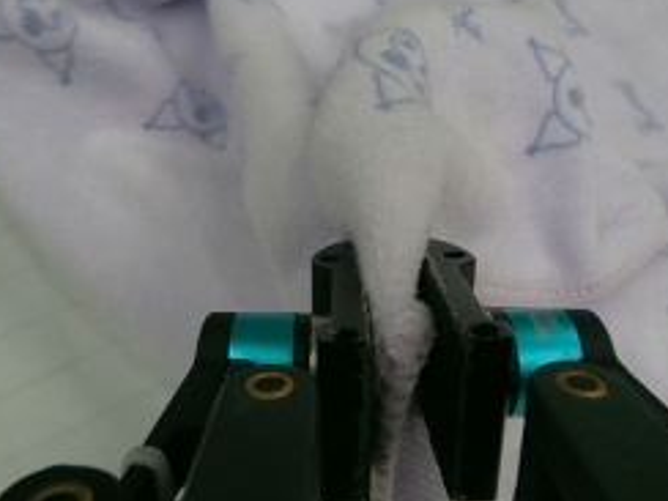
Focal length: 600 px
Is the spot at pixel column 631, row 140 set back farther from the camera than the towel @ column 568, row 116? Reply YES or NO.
YES
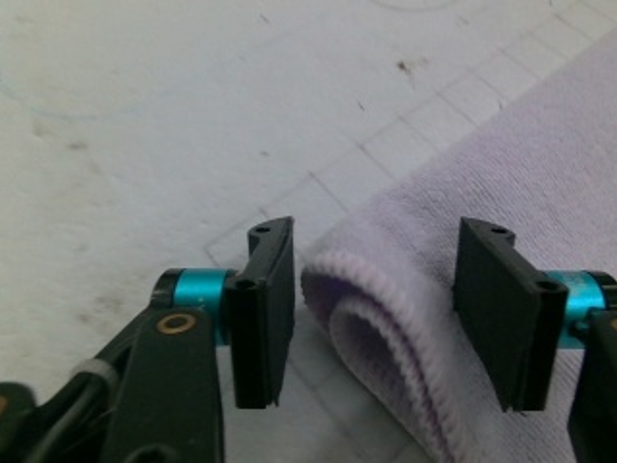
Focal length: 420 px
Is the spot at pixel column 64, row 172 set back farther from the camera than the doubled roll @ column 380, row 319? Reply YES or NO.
YES
